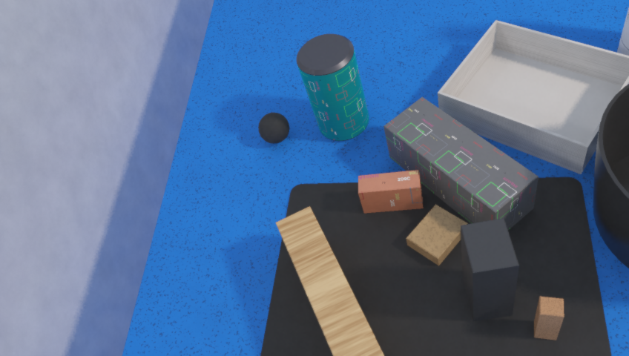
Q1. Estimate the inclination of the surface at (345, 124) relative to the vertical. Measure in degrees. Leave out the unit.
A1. 0

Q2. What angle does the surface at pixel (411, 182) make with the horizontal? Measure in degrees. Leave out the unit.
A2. 0

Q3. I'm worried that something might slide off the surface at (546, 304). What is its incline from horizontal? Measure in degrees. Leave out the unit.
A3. 0

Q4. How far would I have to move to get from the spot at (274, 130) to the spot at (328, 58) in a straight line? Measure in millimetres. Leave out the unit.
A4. 126

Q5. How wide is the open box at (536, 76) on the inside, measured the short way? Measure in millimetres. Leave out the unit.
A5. 132

